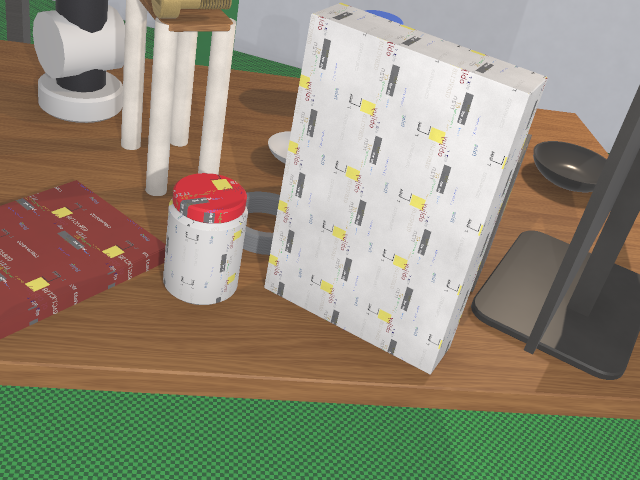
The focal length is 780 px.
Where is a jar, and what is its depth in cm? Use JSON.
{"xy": [205, 238], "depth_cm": 72.1}
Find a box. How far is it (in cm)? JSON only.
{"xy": [395, 179], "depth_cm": 67.5}
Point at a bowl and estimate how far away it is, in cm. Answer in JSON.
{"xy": [569, 165], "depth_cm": 117.3}
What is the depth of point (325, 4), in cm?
327.1
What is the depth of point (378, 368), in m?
0.74
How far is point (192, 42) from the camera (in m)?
0.95
